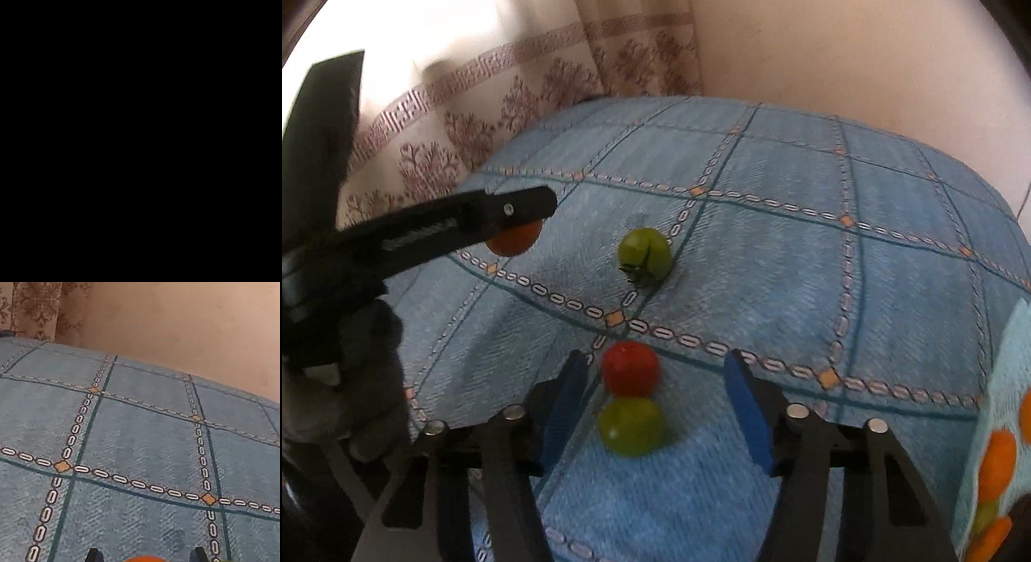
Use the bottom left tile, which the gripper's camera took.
In this image, the depth of the spot at pixel [276, 518] is roughly 237 mm.
From the lens, the spot at pixel [107, 499] is about 206 mm away.
The distance from the camera to the spot at pixel [161, 502] is 220 mm.
The estimated depth of the spot at pixel [198, 307] from the camera is 996 mm.
In this image, the depth of the spot at pixel [72, 299] is roughly 960 mm.
Relative to the camera, the spot at pixel [184, 293] sits at a depth of 975 mm.
